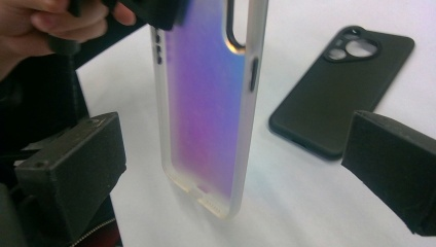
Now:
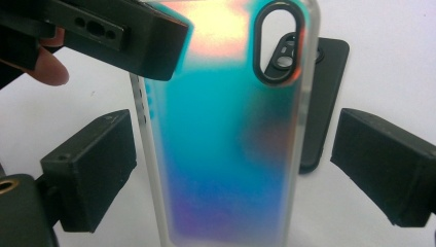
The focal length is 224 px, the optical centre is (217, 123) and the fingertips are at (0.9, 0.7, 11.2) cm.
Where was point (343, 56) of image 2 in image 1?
[405, 52]
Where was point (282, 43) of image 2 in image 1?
[338, 36]
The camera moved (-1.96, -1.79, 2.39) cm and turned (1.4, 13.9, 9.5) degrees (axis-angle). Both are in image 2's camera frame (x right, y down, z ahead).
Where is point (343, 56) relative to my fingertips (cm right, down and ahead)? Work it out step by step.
In image 1: (405, 52)
Lens distortion: small
Without the rotation = (405, 52) rotated by (-1.4, -13.9, -9.5) degrees = (315, 46)
Parallax in x = 315 − 343 = -28 px
Pixels from centre = 315 − 217 = 98 px
Depth = (focal length × move right − pixels from centre × move ahead) ÷ parallax = (224 × (-1.96) − 98 × 2.39) ÷ (-28) = (-439.04 − 234.22) ÷ (-28) = -673.26 ÷ (-28) = 24.0 cm
Right of the camera ≈ 13.6 cm
Down from the camera ≈ -7.3 cm
Offset = (right, down, depth) − fingertips = (13.6, -7.3, 24.0) − (0.9, 0.7, 11.2) = (12.7, -8.0, 12.8) cm
Would closing now pinch that exact spot? no
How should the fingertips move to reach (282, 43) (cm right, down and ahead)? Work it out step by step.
In image 1: (338, 36)
Lens distortion: small
Without the rotation = (338, 36) rotated by (-1.4, -13.9, -9.5) degrees = (261, 37)
Parallax in x = 261 − 282 = -21 px
Pixels from centre = 261 − 217 = 44 px
Depth = (focal length × move right − pixels from centre × move ahead) ÷ parallax = (224 × (-1.96) − 44 × 2.39) ÷ (-21) = (-439.04 − 105.16) ÷ (-21) = -544.2 ÷ (-21) = 25.9 cm
Right of the camera = (x − centre x) × depth ÷ focal length = (282 − 217) × 25.9 ÷ 224 = 7.5 cm
Down from the camera = (y − centre y) × depth ÷ focal length = (43 − 123) × 25.9 ÷ 224 = -9.2 cm
Offset = (right, down, depth) − fingertips = (7.5, -9.2, 25.9) − (0.9, 0.7, 11.2) = (6.6, -9.9, 14.7) cm
Would closing now pinch that exact spot? no
